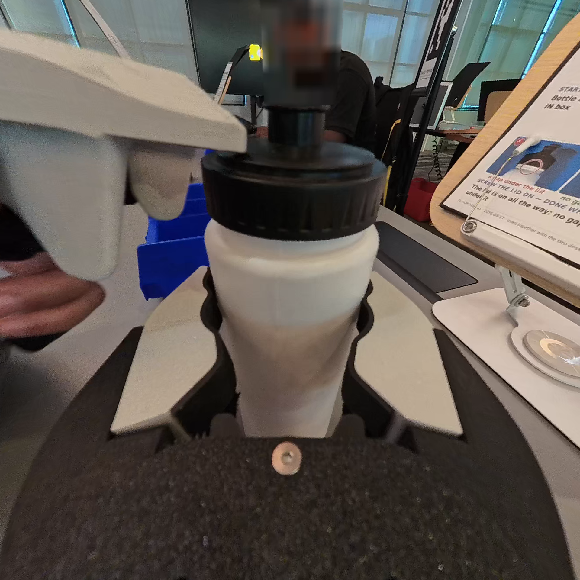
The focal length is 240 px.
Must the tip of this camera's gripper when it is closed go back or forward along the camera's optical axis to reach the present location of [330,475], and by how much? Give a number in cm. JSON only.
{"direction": "back", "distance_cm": 9.6}

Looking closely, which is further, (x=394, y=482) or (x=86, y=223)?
(x=86, y=223)

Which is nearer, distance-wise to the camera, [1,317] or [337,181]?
[337,181]

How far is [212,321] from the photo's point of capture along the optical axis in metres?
0.097

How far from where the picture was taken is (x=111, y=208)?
70mm

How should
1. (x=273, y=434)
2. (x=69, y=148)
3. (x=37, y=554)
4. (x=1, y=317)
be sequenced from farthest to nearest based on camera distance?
(x=273, y=434), (x=1, y=317), (x=69, y=148), (x=37, y=554)

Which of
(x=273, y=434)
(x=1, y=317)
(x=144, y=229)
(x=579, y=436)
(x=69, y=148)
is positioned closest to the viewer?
(x=69, y=148)

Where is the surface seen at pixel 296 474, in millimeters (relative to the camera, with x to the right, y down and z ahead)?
(1, 36, 47)

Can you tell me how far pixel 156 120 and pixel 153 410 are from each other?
0.231 feet

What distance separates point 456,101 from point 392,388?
3606 mm

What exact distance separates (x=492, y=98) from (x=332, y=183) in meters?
2.899

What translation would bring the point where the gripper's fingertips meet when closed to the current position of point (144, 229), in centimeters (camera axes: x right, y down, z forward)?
(-30.2, -11.5, 36.2)

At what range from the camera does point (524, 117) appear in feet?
0.755

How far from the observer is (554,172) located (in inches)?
7.99

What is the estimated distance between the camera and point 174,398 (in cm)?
6.4

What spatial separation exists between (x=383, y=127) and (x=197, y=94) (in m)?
1.446

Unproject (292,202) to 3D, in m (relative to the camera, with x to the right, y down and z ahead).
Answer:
(0.001, -0.024, 0.067)

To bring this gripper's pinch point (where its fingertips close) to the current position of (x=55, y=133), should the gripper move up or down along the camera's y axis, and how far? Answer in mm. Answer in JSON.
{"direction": "up", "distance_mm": 28}

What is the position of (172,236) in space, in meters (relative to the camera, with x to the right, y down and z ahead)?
(-0.212, -0.097, 0.437)

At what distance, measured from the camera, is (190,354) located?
0.076m

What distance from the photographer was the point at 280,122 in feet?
0.244

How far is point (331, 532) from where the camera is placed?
0.132ft

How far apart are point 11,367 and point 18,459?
0.108 m

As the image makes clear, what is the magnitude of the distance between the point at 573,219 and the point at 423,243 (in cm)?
31.5

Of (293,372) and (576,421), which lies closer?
(293,372)

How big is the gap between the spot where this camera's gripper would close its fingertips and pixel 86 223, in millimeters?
93

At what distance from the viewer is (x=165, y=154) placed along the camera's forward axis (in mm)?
119
